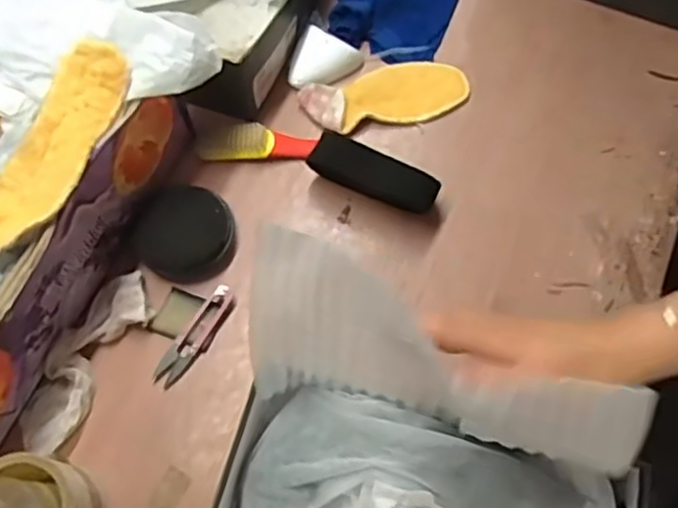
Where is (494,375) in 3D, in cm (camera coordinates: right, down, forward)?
(9.3, 7.2, 41.5)

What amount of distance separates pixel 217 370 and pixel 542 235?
1.094ft

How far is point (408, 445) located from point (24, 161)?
0.382 m

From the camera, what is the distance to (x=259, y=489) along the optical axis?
51.7cm

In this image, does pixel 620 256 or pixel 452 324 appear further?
pixel 620 256

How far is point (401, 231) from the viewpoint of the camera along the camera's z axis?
68.1 cm

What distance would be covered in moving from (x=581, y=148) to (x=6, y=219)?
544mm

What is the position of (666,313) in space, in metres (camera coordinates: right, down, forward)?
(0.199, 0.036, 0.419)

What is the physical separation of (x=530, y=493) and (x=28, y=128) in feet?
1.607

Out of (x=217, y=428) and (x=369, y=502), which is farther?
(x=217, y=428)

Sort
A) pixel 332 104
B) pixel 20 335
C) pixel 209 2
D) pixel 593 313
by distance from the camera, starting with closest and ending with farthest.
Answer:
pixel 20 335
pixel 593 313
pixel 332 104
pixel 209 2

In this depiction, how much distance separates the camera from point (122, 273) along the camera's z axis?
661 mm

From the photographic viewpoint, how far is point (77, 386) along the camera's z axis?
617mm

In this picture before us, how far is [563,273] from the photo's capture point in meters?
0.650

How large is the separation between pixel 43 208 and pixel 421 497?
1.198 feet

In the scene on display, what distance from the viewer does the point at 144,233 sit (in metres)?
0.650

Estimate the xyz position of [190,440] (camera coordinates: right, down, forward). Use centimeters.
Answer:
(-12.9, 16.2, 61.0)

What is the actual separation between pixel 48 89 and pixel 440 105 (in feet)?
1.267

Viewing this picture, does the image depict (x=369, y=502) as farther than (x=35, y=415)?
No

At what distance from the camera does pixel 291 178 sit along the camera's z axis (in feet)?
2.335

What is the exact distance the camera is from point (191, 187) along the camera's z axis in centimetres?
69.1

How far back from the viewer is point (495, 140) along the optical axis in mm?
715

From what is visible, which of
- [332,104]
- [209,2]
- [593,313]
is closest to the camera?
[593,313]
